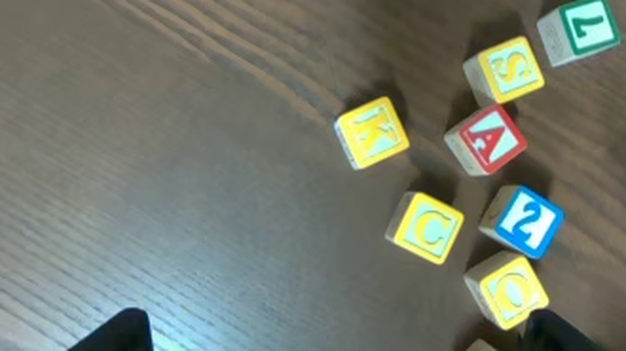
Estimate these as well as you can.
[request] Which edge of the yellowish block near (501,279), left or right as the camera sees it, should a person grab to hold it at the end nearest the gripper?
[reply] left
[request] Turn this photo 90° to the right: does the yellowish block near (501,279) end up below or above the yellow-faced block near (370,133)?
[reply] below
[request] If a cursor moved straight across the picture from right to left, would it pass the yellow-faced block near (370,133) before the yellowish cube near (505,76)?
[reply] no
[request] With a gradient filter shading the lower part of the frame, which of the yellowish block near (501,279) or the yellow-faced block near (370,133) receives heavier shading?
[reply] the yellowish block
[request] If the gripper slid straight sideways into the yellowish cube near (505,76), which side of the yellowish cube near (505,76), as the camera sees it, would take the hit, left or right?
[reply] left
[request] If y coordinates were measured upward from the bottom edge of the photo, which of the yellowish block near (501,279) or the yellowish cube near (505,76) would have the larger y?
[reply] the yellowish cube
